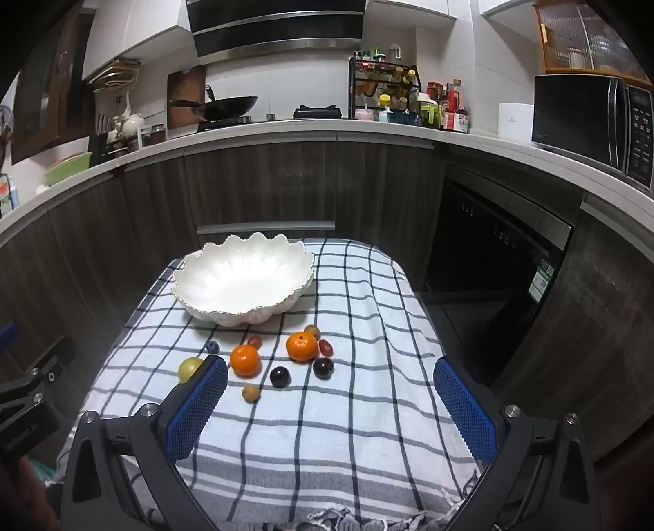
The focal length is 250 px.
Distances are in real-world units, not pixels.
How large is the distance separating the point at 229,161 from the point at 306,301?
668 mm

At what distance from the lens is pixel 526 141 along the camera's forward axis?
0.561 metres

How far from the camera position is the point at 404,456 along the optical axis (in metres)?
0.218

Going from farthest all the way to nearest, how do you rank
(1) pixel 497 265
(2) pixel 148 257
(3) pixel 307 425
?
(2) pixel 148 257 → (1) pixel 497 265 → (3) pixel 307 425

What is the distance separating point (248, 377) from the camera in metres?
0.332

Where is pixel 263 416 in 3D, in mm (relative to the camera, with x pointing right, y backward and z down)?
(-85, -279, 172)

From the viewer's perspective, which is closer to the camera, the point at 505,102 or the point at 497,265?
the point at 497,265

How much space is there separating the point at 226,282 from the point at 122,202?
0.864 metres

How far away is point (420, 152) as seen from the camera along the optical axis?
0.793m

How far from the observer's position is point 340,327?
0.419 metres

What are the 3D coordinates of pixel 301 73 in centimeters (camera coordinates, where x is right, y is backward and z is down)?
(-15.9, -102.2, -113.6)

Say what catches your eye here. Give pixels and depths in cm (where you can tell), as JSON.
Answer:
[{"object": "dishwasher", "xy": [491, 253], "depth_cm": 57.2}, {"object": "yellow-green fruit", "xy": [189, 369]}, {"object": "white scalloped bowl", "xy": [243, 277], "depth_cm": 54.0}, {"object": "checked cloth", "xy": [347, 429], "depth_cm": 26.6}, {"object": "blueberry", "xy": [211, 347], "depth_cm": 36.1}]

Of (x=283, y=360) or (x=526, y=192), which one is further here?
(x=526, y=192)

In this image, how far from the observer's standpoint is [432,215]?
933 mm

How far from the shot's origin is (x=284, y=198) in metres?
0.901

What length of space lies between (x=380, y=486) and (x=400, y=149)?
93.3 centimetres

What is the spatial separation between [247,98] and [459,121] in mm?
895

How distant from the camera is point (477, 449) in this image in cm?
6.1
